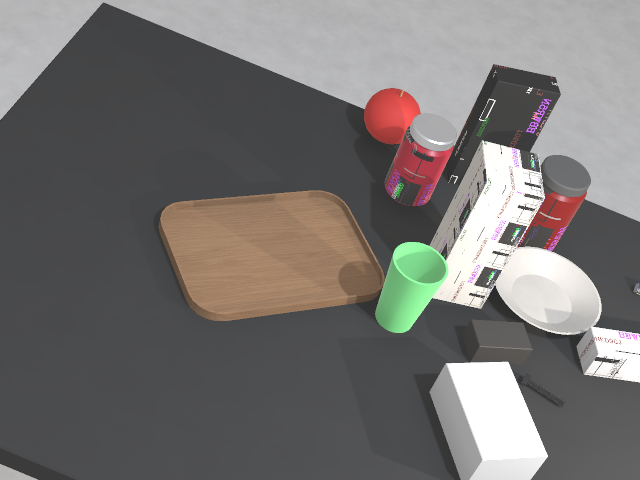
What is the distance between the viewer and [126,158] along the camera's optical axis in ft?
4.49

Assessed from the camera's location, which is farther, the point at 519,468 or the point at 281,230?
the point at 281,230

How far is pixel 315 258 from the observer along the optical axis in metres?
1.33

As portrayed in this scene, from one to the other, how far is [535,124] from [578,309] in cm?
24.5

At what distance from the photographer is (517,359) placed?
4.262ft

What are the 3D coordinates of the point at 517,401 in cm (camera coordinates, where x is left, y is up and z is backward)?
(-21.2, -17.3, -119.4)

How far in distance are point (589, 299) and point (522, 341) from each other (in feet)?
0.51

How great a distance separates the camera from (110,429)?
43.14 inches

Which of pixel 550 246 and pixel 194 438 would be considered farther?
pixel 550 246

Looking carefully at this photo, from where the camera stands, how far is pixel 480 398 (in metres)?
1.18

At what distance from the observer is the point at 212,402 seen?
3.778 feet

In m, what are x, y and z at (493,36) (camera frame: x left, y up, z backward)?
(-0.513, 0.602, -3.293)

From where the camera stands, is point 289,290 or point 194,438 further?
point 289,290

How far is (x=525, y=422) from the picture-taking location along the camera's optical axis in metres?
1.18

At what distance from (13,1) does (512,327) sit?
191.3 centimetres

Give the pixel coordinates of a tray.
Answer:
[269, 254]

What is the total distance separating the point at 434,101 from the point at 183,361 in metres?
1.93

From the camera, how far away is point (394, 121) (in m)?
1.48
